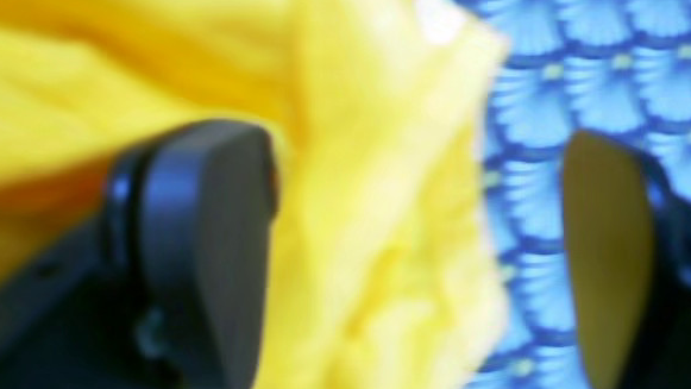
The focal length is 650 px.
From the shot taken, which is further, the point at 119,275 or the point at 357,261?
the point at 357,261

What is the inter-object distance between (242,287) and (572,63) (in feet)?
0.48

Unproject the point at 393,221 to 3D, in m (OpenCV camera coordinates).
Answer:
(0.011, 0.006, 0.148)

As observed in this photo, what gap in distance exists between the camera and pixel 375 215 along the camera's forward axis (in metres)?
0.15

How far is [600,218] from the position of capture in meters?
0.10

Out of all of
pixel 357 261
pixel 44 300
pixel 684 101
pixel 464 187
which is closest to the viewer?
pixel 44 300

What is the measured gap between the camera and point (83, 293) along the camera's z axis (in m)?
0.08

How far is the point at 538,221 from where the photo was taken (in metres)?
0.20

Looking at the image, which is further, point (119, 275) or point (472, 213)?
point (472, 213)

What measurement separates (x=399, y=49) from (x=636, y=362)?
9.0 cm

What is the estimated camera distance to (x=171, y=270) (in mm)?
82

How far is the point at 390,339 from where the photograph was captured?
0.15 m

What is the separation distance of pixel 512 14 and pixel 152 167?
14.4 centimetres

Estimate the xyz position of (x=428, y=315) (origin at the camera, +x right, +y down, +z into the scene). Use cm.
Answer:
(2.2, 3.2, 16.7)

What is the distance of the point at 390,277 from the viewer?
0.517 ft

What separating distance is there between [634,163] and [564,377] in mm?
129

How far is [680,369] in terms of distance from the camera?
78mm

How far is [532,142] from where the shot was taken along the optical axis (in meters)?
0.20

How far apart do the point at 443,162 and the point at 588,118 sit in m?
0.06

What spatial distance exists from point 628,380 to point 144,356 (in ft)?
0.22

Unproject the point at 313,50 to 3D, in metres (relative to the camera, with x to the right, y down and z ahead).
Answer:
(-0.006, -0.031, 0.146)

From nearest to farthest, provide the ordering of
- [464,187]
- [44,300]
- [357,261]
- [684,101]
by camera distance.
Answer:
1. [44,300]
2. [357,261]
3. [464,187]
4. [684,101]
